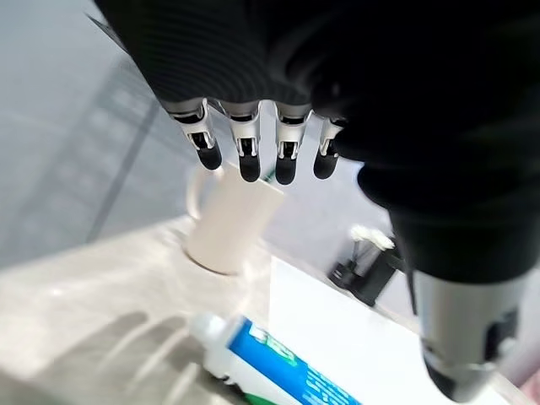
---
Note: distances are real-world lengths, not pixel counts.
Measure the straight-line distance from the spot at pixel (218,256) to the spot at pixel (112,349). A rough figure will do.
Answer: Just about 18 cm.
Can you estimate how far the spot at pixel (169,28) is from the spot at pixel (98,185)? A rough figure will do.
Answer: About 65 cm, straight-line.
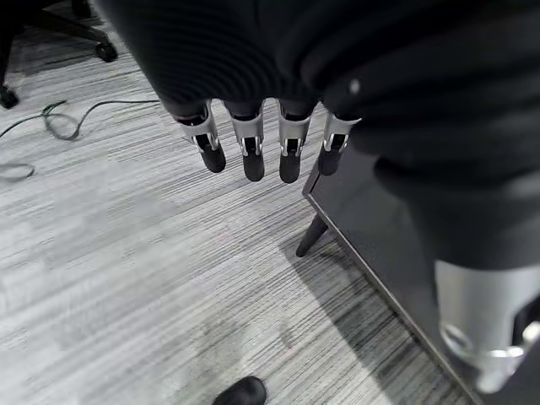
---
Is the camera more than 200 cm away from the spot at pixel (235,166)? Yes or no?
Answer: no
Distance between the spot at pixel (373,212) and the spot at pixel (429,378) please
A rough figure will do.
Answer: Approximately 42 cm.
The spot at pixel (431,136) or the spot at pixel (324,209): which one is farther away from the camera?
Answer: The farther one is the spot at pixel (324,209).
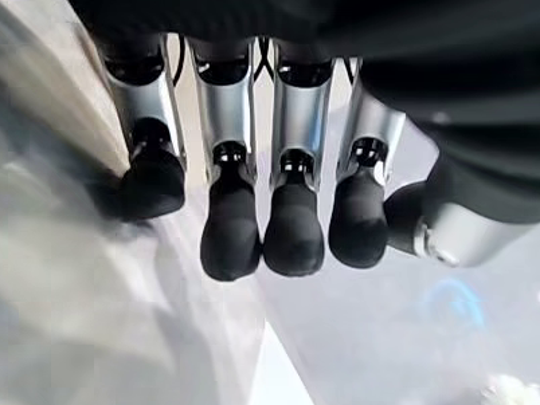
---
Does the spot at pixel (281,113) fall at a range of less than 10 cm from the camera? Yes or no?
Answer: no
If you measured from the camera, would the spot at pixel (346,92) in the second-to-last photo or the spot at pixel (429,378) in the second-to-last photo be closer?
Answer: Looks like the spot at pixel (346,92) in the second-to-last photo.
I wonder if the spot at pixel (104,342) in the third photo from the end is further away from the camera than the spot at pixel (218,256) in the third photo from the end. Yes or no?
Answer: no
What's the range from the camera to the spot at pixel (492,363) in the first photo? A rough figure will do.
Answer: Estimated at 10 cm.
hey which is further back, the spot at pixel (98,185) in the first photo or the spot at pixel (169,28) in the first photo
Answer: The farther one is the spot at pixel (98,185) in the first photo.
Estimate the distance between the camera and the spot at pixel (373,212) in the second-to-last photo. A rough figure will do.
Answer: 37 cm, roughly.
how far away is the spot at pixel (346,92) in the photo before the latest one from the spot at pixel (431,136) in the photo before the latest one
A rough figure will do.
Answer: I'd say 2 cm.
